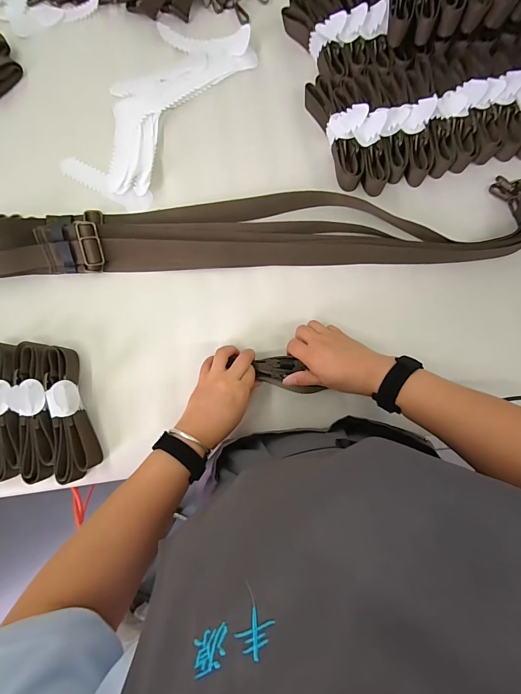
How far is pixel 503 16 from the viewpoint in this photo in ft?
1.682

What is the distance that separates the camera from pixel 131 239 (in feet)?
1.759

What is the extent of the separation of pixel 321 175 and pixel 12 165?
1.792 feet

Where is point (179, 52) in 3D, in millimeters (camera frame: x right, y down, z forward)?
(-151, -549, 611)

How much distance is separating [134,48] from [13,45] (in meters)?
0.225

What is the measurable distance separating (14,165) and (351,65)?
610 millimetres

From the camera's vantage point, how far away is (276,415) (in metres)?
0.476

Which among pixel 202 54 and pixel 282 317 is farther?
pixel 202 54

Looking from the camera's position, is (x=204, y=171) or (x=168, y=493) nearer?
(x=168, y=493)

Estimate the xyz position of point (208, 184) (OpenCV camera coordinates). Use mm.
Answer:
(-89, -278, 562)

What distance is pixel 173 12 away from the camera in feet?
2.005

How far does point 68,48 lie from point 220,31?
288 mm

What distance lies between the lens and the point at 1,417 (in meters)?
0.466

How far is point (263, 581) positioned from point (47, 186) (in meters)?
0.676

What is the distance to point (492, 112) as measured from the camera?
0.512 m

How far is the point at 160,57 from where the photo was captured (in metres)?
0.613

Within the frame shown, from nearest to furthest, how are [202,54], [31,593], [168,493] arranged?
1. [31,593]
2. [168,493]
3. [202,54]

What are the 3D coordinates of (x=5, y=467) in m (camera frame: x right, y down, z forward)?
(-0.355, 0.168, 0.457)

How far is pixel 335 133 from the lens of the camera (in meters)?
0.521

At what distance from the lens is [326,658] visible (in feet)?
0.456

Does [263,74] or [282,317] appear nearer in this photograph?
[282,317]

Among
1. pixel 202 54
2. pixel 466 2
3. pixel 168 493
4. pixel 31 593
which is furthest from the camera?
pixel 202 54

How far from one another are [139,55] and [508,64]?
635mm
